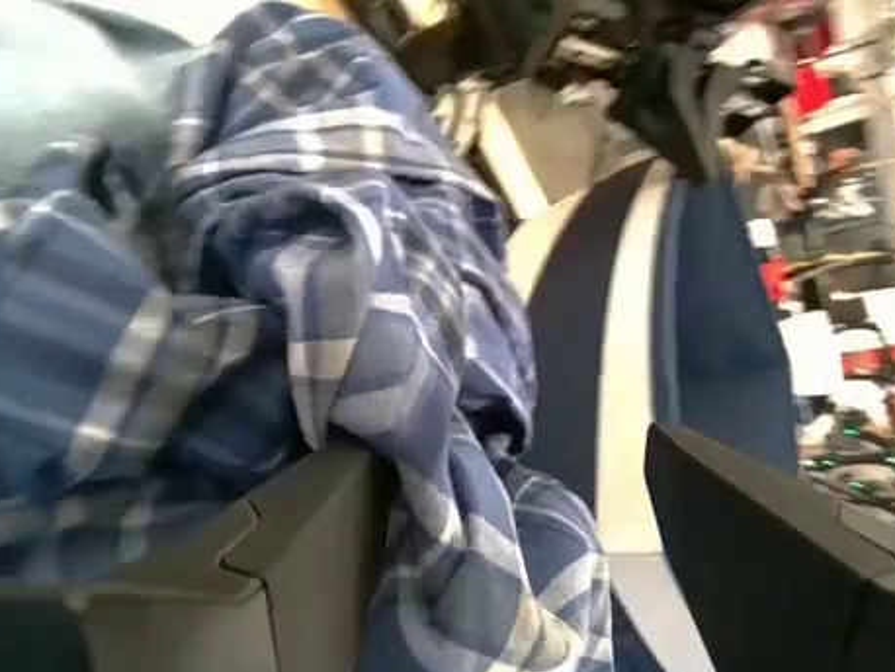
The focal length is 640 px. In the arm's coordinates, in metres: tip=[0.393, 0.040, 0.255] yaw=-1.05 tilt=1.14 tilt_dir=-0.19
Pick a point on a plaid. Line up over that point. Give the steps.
Plaid: at (413, 391)
Where the gripper would land: (343, 486)
Error right in the image: about -0.028 m (measured in the arm's xy plane; from this camera angle, the point appears right of the landing spot)
Error up in the image: about 0.005 m
Image right, in the arm's axes = (cos(yaw), sin(yaw)) = (cos(-1.05), sin(-1.05)) = (0.498, -0.867)
Image up, in the arm's axes = (-sin(yaw), cos(yaw)) = (0.867, 0.498)
Move = error right * image right + error up * image up = -0.028 * (0.498, -0.867) + 0.005 * (0.867, 0.498) = (-0.010, 0.027) m
Target = tip + move = (0.393, 0.040) + (-0.010, 0.027) = (0.383, 0.067) m
Length of the move = sqrt((-0.010)^2 + 0.027^2) = 0.029 m
Lined up before moving (within 0.02 m)? 0.029 >= 0.02, so no
